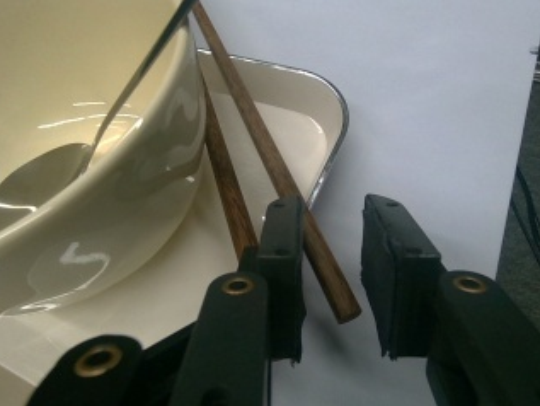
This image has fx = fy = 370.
[request] How far into the scene is the surface at (x=143, y=273), counting from the camera (inches)? Digits only.
[reply] 5.5
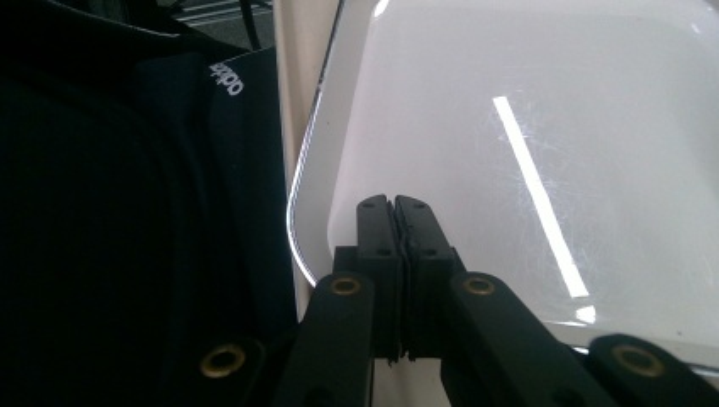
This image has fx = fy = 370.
[request] How far into the scene is the surface at (x=501, y=326), counting from the camera (inches)? Digits only.
[reply] 2.3
